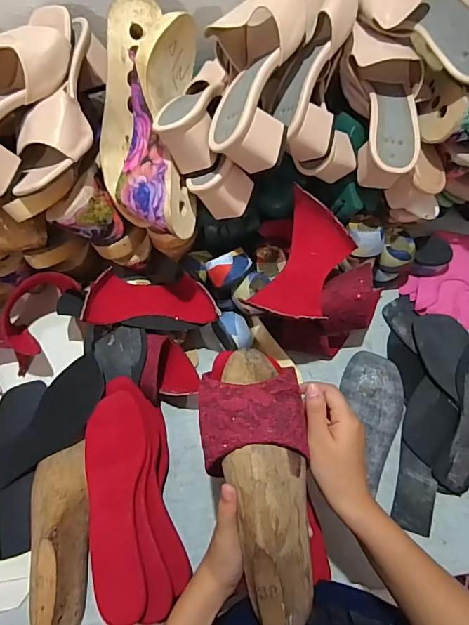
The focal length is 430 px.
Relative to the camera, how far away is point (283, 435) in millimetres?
374

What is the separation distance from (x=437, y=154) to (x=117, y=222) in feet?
1.33

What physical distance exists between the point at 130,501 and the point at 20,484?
0.17 m

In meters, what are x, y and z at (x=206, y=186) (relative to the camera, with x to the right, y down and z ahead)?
(-0.030, -0.135, 0.458)

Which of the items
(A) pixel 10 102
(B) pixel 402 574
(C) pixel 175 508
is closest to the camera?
(B) pixel 402 574

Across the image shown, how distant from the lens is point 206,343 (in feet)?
2.03

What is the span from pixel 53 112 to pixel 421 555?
21.49 inches

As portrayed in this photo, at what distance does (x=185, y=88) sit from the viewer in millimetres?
517

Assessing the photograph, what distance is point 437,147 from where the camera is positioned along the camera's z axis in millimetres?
527

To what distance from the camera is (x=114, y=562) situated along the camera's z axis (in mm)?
445

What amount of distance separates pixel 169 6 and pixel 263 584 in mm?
630

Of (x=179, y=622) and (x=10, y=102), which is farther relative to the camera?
(x=10, y=102)

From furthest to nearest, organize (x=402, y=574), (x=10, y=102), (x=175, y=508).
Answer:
1. (x=175, y=508)
2. (x=10, y=102)
3. (x=402, y=574)

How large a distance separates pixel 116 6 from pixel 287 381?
0.45m

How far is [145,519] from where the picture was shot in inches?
18.59

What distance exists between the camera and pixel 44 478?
51.7 cm

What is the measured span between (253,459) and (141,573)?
0.663ft

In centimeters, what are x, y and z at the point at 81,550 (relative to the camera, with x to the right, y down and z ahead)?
(-17.4, 27.1, 48.8)

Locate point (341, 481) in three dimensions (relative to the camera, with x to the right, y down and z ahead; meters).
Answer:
(0.095, 0.150, 0.379)

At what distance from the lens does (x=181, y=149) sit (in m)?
0.45

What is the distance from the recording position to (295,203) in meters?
0.55

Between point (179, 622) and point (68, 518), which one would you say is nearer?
point (179, 622)

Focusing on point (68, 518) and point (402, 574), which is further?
point (68, 518)
